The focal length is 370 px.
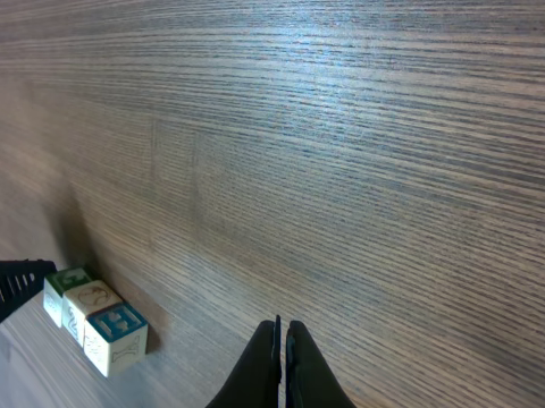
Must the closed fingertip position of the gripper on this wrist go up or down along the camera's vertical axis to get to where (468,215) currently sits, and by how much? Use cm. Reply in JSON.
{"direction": "up", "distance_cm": 3.1}

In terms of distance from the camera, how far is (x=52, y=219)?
12.52 inches

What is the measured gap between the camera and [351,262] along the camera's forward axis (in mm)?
148

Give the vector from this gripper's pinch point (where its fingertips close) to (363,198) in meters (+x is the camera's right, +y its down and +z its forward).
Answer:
(0.032, -0.037, 0.045)

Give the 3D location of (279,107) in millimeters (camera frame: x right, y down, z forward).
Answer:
(3, -41, 156)

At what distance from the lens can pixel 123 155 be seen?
0.771 feet

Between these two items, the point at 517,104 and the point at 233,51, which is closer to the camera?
the point at 517,104

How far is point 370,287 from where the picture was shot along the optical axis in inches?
5.70

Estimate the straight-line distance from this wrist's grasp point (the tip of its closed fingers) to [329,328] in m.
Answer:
0.072

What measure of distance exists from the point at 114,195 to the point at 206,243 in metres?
0.090

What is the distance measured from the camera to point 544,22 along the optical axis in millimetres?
97

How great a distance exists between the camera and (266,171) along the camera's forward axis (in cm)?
16.6

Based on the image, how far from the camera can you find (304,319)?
0.552 feet

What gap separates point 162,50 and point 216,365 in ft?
0.585

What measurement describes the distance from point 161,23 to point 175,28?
0.012 metres

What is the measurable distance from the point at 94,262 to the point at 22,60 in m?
0.174

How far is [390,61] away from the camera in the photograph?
0.125 meters

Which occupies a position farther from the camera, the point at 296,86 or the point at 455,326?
the point at 296,86

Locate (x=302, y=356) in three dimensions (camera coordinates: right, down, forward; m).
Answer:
(0.006, 0.030, 0.072)

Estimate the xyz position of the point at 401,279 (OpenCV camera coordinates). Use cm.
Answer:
(4.8, 2.8, 13.6)

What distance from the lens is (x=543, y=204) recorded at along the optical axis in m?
0.105

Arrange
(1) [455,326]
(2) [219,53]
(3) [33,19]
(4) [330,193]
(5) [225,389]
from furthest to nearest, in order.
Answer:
(3) [33,19]
(2) [219,53]
(4) [330,193]
(1) [455,326]
(5) [225,389]

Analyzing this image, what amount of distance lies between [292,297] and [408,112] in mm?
95

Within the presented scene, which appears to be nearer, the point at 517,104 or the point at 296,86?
the point at 517,104

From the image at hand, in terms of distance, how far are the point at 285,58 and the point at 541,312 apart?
12.7 cm

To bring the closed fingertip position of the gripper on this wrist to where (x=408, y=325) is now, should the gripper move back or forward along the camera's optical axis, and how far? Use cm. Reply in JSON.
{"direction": "forward", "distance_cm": 4.3}

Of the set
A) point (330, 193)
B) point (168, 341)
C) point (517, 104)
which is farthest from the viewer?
point (168, 341)
